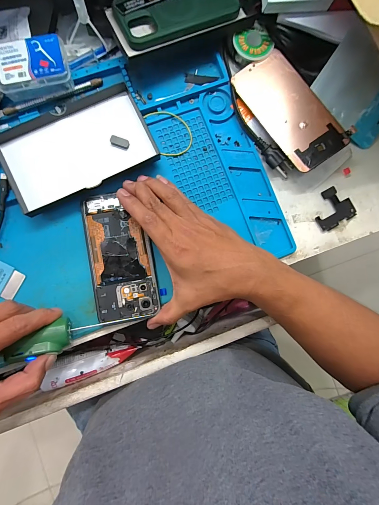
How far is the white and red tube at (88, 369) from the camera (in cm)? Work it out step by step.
Edges: (40, 386), (138, 348)
True size ≈ 14.9 cm
Size in the image = √((138 - 40)² + (386 - 348)²) = 105 px
Focal length ≈ 250 px
Depth = focal length × true size / size in the image = 250 × 14.9 / 105 = 35.5 cm
